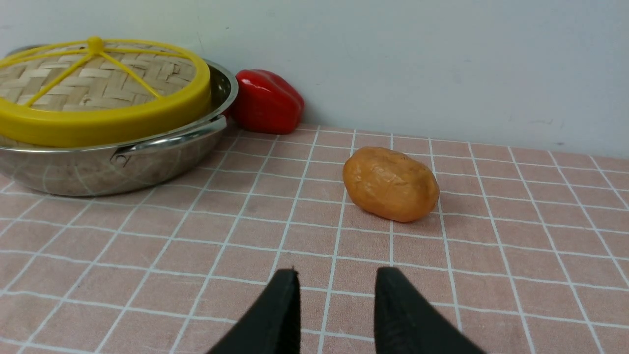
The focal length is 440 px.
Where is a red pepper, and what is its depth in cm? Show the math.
Position in the image: (267, 108)
Opposite edges: (264, 132), (272, 73)
Apparent span = √((272 − 264)² + (132 − 73)²) = 60 px
Real span ≈ 7.5 cm
Distance = focal length × real span ÷ apparent span = 440 × 7.5 ÷ 60 = 55.0 cm
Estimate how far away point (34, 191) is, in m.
0.44
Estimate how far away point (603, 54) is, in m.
0.48
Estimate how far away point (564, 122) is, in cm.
53.5
